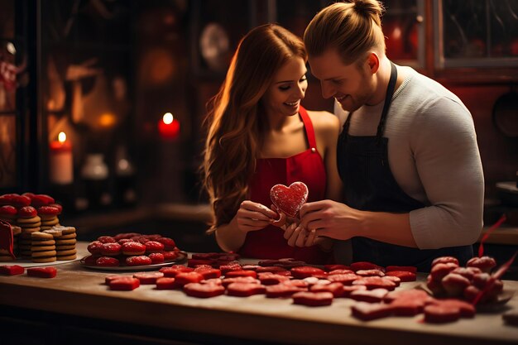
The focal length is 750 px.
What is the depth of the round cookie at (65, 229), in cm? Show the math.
Opposite edges: (52, 229), (75, 229)
True size ≈ 8.2 cm
Apparent size = 75 - 52 = 23 px
Depth = focal length * true size / apparent size = 750 * 8.2 / 23 = 267.4 cm
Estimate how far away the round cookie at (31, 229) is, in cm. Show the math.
Opposite edges: (21, 229), (40, 229)
True size ≈ 6.5 cm
Apparent size = 40 - 21 = 19 px
Depth = focal length * true size / apparent size = 750 * 6.5 / 19 = 256.6 cm
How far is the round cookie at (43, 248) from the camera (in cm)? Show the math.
Opposite edges: (30, 249), (55, 247)
True size ≈ 8.6 cm
Apparent size = sqrt((55 - 30)^2 + (249 - 247)^2) = 25 px
Depth = focal length * true size / apparent size = 750 * 8.6 / 25 = 258.0 cm
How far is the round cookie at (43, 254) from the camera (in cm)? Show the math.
Opposite edges: (31, 255), (56, 253)
True size ≈ 8.7 cm
Apparent size = sqrt((56 - 31)^2 + (255 - 253)^2) = 25 px
Depth = focal length * true size / apparent size = 750 * 8.7 / 25 = 261.0 cm
